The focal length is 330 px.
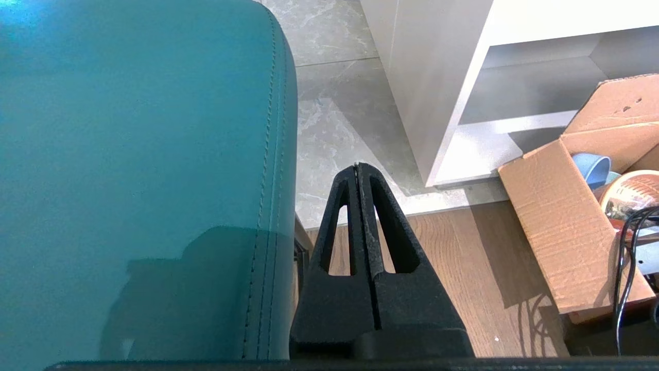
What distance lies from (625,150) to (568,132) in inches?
5.44

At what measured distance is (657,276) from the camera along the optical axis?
1.719 feet

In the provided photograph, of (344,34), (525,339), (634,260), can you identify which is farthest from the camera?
(344,34)

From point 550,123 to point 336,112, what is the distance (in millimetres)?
530

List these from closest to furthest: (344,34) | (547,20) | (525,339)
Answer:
(547,20) < (525,339) < (344,34)

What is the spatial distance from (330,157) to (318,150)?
0.038 m

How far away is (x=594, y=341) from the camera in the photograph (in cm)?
57.6

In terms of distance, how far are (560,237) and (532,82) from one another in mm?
450

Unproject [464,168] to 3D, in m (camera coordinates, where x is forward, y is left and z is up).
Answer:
(0.702, -0.287, 0.038)

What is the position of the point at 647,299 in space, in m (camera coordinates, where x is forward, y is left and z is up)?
(0.484, -0.474, -0.169)

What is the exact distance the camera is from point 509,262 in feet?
2.376

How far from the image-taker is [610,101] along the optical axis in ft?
1.796

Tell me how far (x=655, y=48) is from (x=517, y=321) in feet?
2.466

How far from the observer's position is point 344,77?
100.5cm

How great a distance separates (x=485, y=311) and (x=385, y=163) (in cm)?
40.4

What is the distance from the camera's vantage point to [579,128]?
0.611 metres

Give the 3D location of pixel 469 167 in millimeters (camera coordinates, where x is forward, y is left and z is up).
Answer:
(703, -299, 40)

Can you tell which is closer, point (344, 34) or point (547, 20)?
point (547, 20)

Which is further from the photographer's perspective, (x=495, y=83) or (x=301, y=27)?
(x=301, y=27)

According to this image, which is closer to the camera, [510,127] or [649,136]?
[649,136]

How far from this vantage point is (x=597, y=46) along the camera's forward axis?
2.833ft

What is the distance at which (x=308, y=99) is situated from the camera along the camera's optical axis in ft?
3.145

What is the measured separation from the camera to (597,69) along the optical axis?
0.854m
